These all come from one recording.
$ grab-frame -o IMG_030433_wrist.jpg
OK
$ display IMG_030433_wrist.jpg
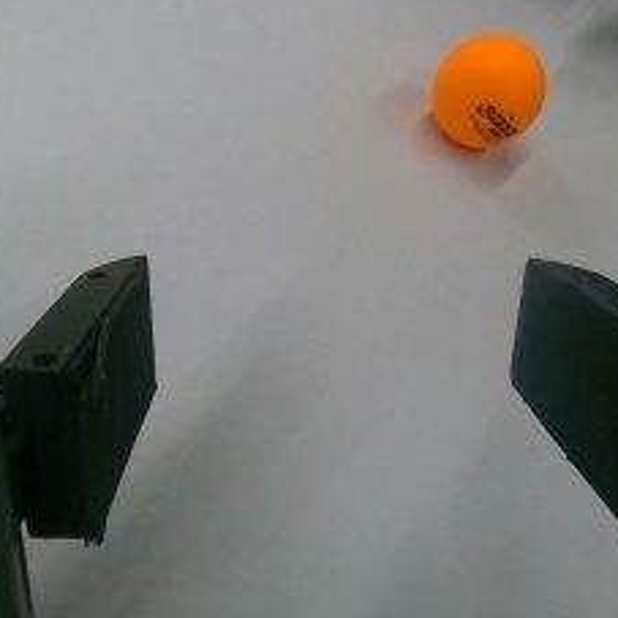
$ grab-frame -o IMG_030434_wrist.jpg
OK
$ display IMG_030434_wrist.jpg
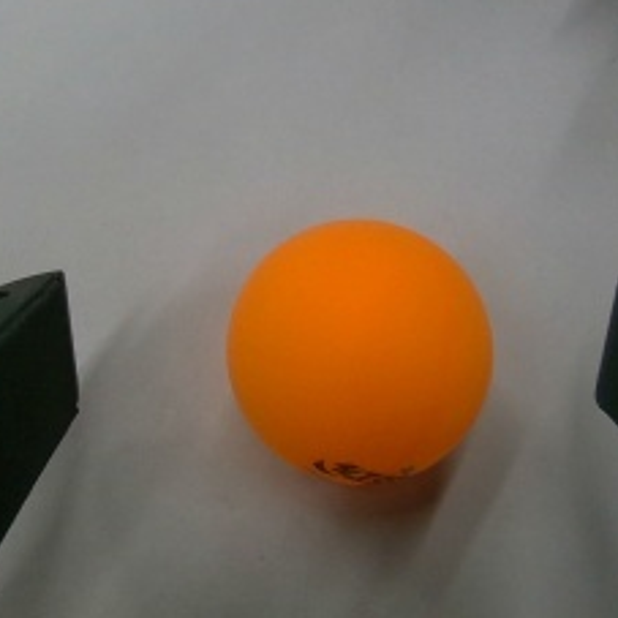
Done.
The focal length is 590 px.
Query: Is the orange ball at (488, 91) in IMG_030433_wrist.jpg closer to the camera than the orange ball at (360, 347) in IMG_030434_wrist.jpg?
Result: nope
